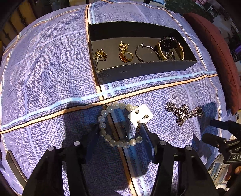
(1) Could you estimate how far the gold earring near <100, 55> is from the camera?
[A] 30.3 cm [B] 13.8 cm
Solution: [B] 13.8 cm
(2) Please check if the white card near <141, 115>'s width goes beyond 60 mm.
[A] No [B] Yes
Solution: [A] No
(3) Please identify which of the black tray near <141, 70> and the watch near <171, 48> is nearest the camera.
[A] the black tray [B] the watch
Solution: [A] the black tray
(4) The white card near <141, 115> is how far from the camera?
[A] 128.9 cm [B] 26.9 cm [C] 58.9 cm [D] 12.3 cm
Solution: [D] 12.3 cm
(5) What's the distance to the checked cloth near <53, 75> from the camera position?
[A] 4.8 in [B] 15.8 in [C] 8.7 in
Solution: [A] 4.8 in
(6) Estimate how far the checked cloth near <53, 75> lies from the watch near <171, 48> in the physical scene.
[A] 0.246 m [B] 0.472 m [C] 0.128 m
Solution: [A] 0.246 m
